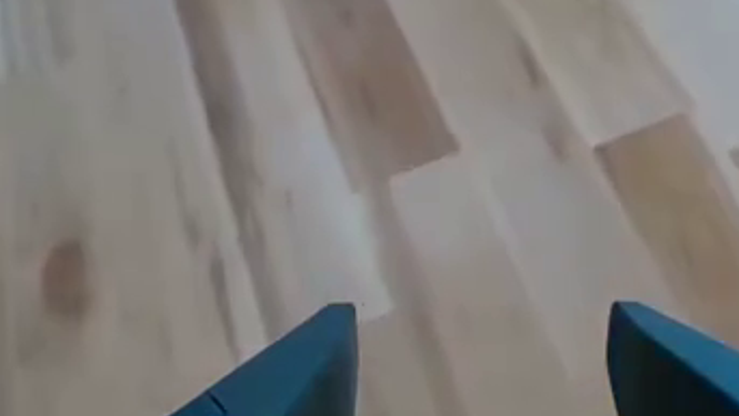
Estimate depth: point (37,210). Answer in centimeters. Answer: 28.3 cm
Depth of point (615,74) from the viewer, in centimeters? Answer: 26.6 cm
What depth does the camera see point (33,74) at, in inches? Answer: 12.5 in
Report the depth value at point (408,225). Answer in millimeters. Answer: 251 mm
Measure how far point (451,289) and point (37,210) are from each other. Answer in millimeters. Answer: 166 mm
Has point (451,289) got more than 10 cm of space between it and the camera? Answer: yep
